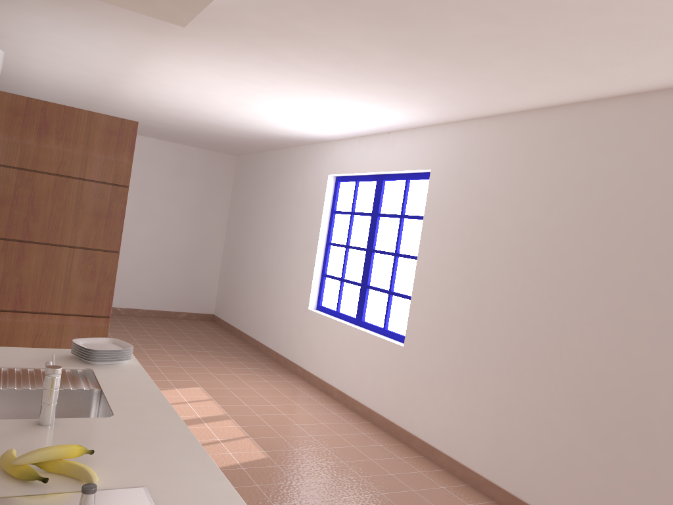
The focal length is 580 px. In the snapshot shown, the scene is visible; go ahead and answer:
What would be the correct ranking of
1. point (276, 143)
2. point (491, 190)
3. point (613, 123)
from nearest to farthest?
point (613, 123) → point (491, 190) → point (276, 143)

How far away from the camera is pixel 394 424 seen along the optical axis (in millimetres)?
4633

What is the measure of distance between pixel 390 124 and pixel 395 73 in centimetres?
144

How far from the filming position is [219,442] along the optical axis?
3935 millimetres

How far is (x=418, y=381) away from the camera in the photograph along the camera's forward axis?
4459 millimetres

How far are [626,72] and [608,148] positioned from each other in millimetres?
522

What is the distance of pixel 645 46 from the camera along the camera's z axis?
252 cm

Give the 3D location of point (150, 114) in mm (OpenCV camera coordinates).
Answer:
(-1971, -1464, 6166)

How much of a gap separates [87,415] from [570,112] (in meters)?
3.08

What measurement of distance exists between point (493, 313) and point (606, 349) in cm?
86

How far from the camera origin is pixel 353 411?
203 inches

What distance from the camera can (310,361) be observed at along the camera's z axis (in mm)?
5980

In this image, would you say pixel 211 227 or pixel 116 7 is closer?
pixel 116 7

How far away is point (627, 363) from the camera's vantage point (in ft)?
9.93

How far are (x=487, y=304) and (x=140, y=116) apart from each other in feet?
14.6

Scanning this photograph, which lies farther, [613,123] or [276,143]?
[276,143]

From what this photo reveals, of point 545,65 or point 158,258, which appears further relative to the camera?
point 158,258

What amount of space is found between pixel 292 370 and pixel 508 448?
306 centimetres

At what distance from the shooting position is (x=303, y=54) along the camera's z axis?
3.36m

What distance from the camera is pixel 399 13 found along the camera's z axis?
257cm

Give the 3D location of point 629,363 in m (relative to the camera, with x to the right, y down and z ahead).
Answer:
(1.51, 0.57, 3.01)

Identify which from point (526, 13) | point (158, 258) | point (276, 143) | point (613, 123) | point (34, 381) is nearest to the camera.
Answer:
point (34, 381)

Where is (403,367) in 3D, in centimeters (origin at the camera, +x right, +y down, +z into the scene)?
(54, 91, 463)
